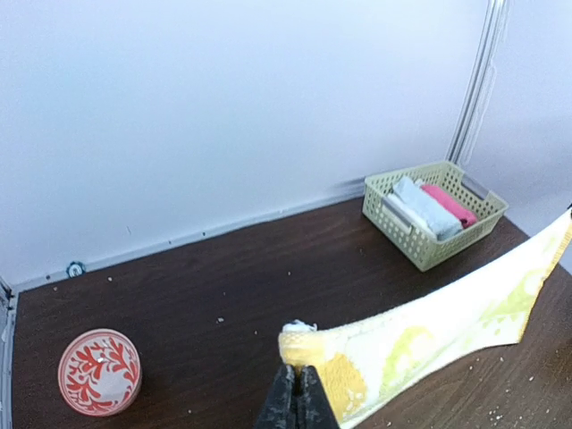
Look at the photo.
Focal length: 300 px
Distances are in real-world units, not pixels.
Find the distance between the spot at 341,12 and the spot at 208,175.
Approximately 37.2 cm.
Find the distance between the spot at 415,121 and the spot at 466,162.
Approximately 28.2 cm.
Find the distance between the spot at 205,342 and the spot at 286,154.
Approximately 36.3 cm.
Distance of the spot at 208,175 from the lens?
Approximately 51.0 cm.
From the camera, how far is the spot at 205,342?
That's 38.2 cm.
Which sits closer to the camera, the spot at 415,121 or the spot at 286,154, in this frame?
Closer: the spot at 286,154
